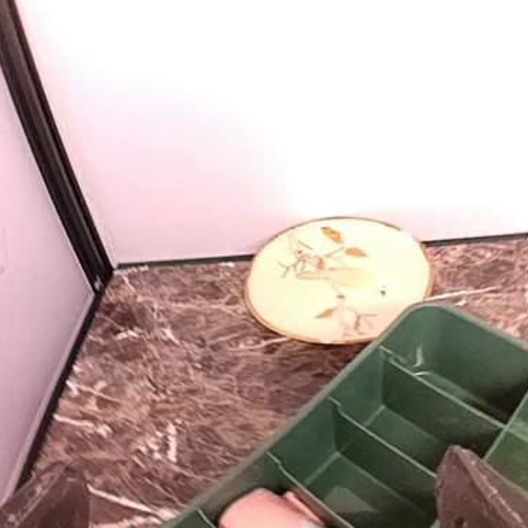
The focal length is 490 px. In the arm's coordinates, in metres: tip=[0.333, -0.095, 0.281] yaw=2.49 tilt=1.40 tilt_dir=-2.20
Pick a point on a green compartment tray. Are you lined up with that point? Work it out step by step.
Green compartment tray: pixel (420, 391)
Where the gripper would land if it went straight down: below the image
Gap right in the image ≈ 0.101 m
Gap up in the image ≈ 0.170 m
Image right, in the arm's axes = (cos(yaw), sin(yaw)) = (cos(2.49), sin(2.49)) = (-0.795, 0.606)
Image up, in the arm's axes = (-sin(yaw), cos(yaw)) = (-0.606, -0.795)
Move = gap right × image right + gap up × image up = 0.101 × (-0.795, 0.606) + 0.170 × (-0.606, -0.795) = (-0.183, -0.074) m
Goal = tip + move = (0.333, -0.095) + (-0.183, -0.074) = (0.150, -0.169) m
Distance to move = √((-0.183)² + (-0.074)²) = 0.197 m
Lined up (within 0.02 m)? 0.197 ≥ 0.02, so no
